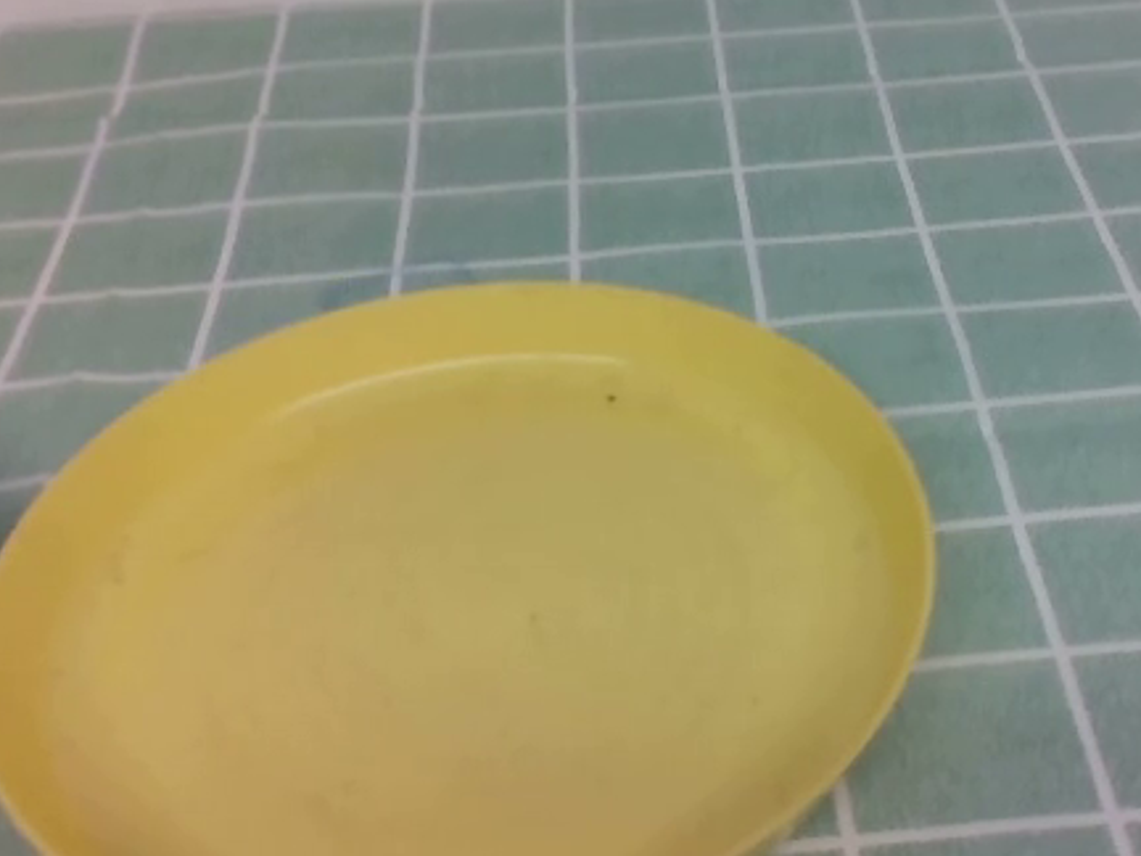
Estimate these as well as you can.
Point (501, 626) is 0.0 cm above the countertop.
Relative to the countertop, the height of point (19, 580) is 1.8 cm.
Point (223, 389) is 1.5 cm above the countertop.
